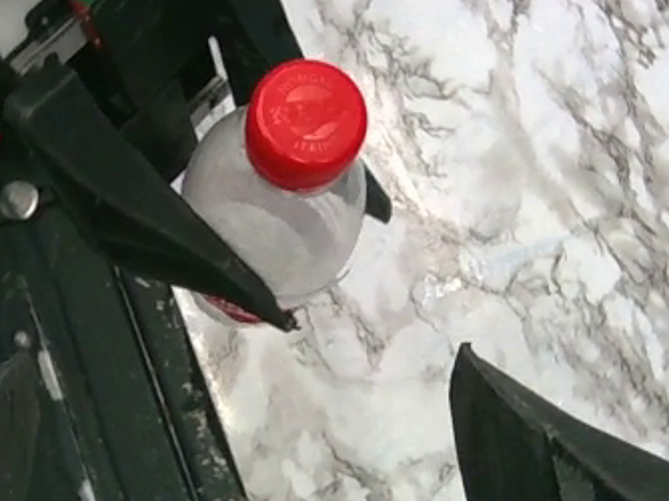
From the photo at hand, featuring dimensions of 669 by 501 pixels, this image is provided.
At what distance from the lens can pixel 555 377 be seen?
50.1 centimetres

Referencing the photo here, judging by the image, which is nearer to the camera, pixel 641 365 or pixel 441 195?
pixel 641 365

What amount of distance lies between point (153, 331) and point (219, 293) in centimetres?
26.8

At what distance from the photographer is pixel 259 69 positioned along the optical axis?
0.275 metres

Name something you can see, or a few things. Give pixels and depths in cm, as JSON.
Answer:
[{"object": "bottle", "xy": [275, 211], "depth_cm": 24.6}, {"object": "red cap", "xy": [305, 123], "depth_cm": 20.0}]

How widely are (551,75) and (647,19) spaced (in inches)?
2.93

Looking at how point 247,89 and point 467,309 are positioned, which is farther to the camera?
point 467,309

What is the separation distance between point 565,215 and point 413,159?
0.106m

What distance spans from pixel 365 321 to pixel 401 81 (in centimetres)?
16.9

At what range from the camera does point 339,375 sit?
513mm

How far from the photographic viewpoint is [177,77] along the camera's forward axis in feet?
0.923

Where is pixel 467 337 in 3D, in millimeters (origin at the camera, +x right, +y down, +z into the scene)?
(85, 56, 511)

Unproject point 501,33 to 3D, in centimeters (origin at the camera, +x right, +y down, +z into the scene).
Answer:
(11.4, -14.9, 55.4)

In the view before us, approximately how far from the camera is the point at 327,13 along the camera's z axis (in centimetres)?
57.0

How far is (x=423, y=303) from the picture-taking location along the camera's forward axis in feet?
1.701

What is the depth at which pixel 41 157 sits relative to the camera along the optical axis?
23.1 cm

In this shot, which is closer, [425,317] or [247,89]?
[247,89]

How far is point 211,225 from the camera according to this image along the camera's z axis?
0.856ft
